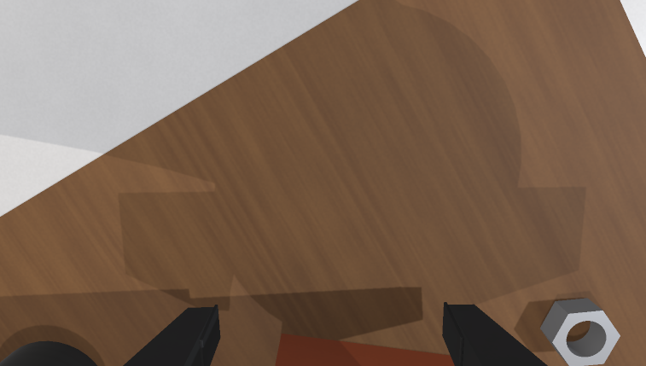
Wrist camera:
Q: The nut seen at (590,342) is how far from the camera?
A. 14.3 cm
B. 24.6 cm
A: A. 14.3 cm
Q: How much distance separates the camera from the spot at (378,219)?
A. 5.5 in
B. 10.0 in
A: A. 5.5 in
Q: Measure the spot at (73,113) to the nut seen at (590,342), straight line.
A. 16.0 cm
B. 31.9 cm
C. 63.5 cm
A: A. 16.0 cm
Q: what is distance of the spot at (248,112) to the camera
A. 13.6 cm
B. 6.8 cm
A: A. 13.6 cm
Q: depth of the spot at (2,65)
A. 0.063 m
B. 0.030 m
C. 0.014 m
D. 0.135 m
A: D. 0.135 m
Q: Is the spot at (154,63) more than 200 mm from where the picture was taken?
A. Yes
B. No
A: B. No
